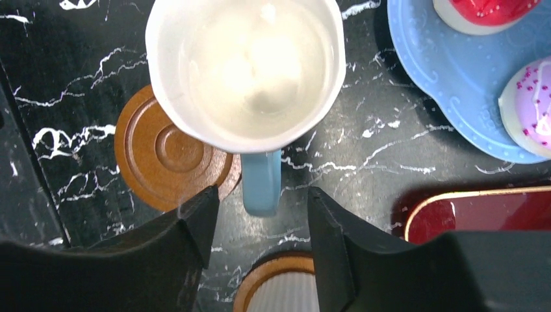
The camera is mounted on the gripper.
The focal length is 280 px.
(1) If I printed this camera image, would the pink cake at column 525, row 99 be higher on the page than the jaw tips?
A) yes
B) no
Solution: A
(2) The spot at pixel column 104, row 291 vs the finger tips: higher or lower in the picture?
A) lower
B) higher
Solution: A
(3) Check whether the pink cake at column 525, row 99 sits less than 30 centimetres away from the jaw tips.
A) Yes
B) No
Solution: A
